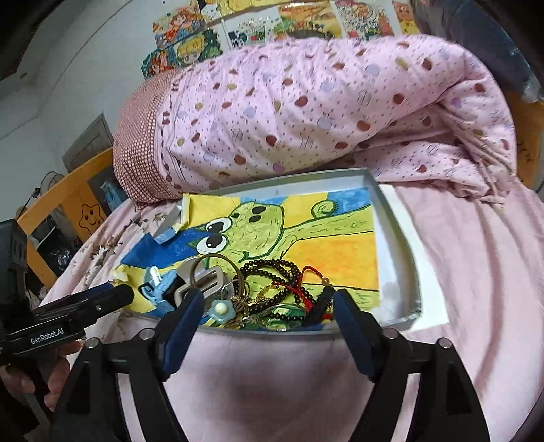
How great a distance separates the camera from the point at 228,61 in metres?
0.322

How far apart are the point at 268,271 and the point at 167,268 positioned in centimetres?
16.4

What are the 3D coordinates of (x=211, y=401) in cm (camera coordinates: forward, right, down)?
(13.5, -4.9, 14.3)

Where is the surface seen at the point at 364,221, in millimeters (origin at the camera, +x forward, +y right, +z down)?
(252, 126, -21)

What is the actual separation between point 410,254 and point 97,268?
509 mm

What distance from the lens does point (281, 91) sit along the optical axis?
24.9cm

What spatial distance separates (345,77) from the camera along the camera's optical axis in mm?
197

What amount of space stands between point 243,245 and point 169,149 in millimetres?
235

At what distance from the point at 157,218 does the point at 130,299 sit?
33.9 centimetres

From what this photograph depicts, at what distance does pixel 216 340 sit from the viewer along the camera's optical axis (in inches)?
7.32

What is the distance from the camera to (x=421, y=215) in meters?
0.228

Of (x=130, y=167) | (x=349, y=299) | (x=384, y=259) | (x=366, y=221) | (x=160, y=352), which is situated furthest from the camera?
(x=130, y=167)

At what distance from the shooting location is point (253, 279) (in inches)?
9.28

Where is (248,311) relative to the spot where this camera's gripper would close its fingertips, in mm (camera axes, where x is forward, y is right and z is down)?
(70, -21, 38)

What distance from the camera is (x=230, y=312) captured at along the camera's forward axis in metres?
0.181

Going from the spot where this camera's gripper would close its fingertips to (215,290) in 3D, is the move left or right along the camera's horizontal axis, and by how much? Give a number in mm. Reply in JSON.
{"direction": "left", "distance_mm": 52}

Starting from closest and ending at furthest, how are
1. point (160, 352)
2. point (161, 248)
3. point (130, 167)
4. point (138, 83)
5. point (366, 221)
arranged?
1. point (160, 352)
2. point (366, 221)
3. point (161, 248)
4. point (130, 167)
5. point (138, 83)

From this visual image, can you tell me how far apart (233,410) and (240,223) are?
0.260 metres

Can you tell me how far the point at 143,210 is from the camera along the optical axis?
0.476m

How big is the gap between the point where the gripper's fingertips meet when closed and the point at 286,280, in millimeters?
94

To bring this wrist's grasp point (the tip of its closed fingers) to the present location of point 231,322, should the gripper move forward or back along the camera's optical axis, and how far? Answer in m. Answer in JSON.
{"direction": "forward", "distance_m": 0.060}

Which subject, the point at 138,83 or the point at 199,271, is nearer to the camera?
the point at 199,271

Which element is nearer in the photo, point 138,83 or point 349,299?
point 349,299

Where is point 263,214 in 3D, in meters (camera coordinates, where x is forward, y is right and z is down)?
(0.327, -0.007, -0.036)

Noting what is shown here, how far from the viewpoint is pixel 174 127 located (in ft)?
1.115

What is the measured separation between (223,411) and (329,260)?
0.188 metres

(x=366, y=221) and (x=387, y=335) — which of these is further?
(x=366, y=221)
